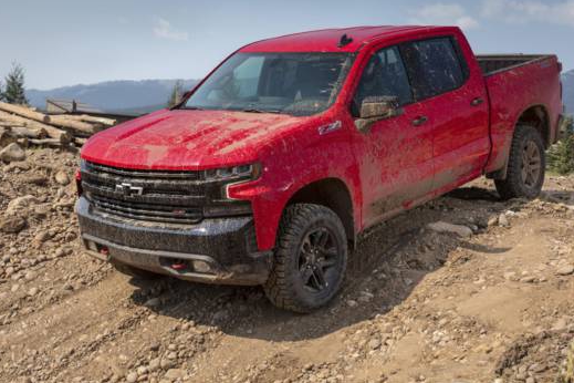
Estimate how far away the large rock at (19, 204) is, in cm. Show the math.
Opposite edges: (5, 211), (36, 197)
True size ≈ 38.3 cm
Size in the image = √((36 − 5)² + (211 − 197)²) = 34 px
Focal length ≈ 690 px
Depth = focal length × true size / size in the image = 690 × 38.3 / 34 = 777.3 cm
